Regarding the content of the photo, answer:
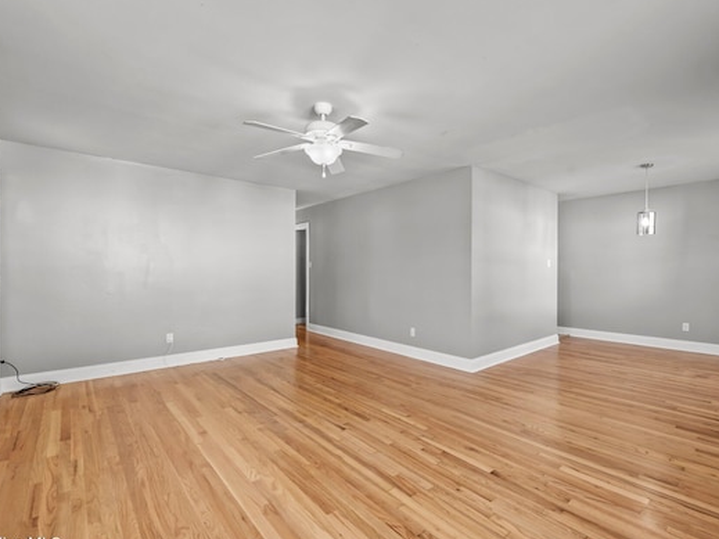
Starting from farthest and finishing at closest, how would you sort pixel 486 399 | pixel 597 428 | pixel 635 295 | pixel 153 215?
pixel 635 295
pixel 153 215
pixel 486 399
pixel 597 428

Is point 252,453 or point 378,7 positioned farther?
point 252,453

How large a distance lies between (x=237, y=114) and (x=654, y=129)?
3.57 meters

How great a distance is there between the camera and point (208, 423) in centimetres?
295

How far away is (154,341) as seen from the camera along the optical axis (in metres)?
4.63

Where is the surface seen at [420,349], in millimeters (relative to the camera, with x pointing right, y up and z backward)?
(841, -1090, -4977)

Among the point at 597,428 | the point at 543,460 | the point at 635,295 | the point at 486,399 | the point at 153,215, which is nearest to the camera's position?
the point at 543,460

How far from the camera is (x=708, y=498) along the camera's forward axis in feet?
6.13

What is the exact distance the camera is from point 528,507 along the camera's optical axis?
183cm

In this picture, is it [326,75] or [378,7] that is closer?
[378,7]

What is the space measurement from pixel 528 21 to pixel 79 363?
199 inches

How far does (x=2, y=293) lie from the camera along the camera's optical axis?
3.82 metres

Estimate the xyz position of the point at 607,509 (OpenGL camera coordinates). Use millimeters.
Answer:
(1263, -1216, -1801)

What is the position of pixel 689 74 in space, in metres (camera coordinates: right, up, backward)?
(2.09, 1.24, -2.26)

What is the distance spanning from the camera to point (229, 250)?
17.1 feet

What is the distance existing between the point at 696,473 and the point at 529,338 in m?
3.24

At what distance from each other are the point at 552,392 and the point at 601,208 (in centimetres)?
405

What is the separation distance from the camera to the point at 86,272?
13.9 ft

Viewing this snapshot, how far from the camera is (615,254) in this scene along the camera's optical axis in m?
5.93

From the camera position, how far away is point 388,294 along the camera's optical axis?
5487 mm

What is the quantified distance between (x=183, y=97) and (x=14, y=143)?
247 cm

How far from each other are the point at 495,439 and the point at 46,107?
166 inches

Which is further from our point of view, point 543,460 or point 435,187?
point 435,187
